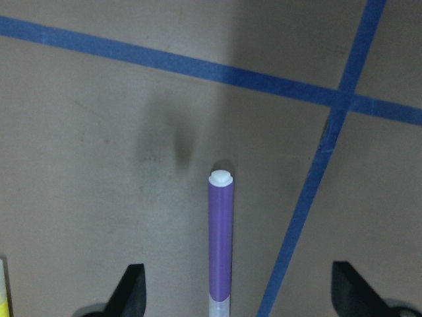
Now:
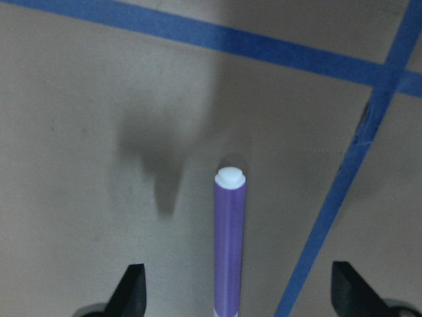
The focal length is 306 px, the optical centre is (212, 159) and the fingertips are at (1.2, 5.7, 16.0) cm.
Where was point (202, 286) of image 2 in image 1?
[199, 274]
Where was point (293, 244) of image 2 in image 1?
[275, 236]
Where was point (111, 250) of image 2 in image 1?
[123, 241]
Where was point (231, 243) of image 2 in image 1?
[222, 233]
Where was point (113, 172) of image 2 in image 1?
[128, 174]
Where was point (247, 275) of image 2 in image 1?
[237, 264]
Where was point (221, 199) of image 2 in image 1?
[213, 196]
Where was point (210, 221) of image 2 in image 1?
[205, 215]
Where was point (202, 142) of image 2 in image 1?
[199, 150]
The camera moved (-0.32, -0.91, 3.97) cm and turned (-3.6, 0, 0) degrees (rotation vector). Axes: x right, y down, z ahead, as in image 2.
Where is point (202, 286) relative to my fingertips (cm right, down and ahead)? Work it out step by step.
In image 1: (199, 274)
Lens distortion: small
Corrected for the turn = (199, 274) rotated by (3.6, 0, 0) degrees = (199, 253)
Parallax in y = 253 - 286 = -33 px
Pixels from centre = 253 - 159 = 94 px
Depth = (focal length × move down - pixels from centre × move ahead) / parallax = (306 × (-0.91) - 94 × 3.97) / (-33) = (-278.46 - 373.18) / (-33) = -651.64 / (-33) = 19.7 cm
Right of the camera = (x - centre x) × depth / focal length = (202 - 212) × 19.7 / 306 = -0.6 cm
Down from the camera = (y - centre y) × depth / focal length = (286 - 159) × 19.7 / 306 = 8.2 cm
From the fingertips = (right, down, depth) - fingertips = (-0.6, 8.2, 19.7) - (1.2, 5.7, 16.0) = (-1.8, 2.5, 3.7) cm
Between the fingers? no
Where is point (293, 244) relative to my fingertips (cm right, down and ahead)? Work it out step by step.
In image 1: (275, 236)
Lens distortion: small
Corrected for the turn = (275, 236) rotated by (3.6, 0, 0) degrees = (274, 216)
Parallax in y = 216 - 244 = -28 px
Pixels from centre = 216 - 159 = 57 px
Depth = (focal length × move down - pixels from centre × move ahead) / parallax = (306 × (-0.91) - 57 × 3.97) / (-28) = (-278.46 - 226.29) / (-28) = -504.75 / (-28) = 18.0 cm
Right of the camera = (x - centre x) × depth / focal length = (293 - 212) × 18.0 / 306 = 4.8 cm
Down from the camera = (y - centre y) × depth / focal length = (244 - 159) × 18.0 / 306 = 5.0 cm
From the fingertips = (right, down, depth) - fingertips = (4.8, 5.0, 18.0) - (1.2, 5.7, 16.0) = (3.6, -0.7, 2.0) cm
Between the fingers? no
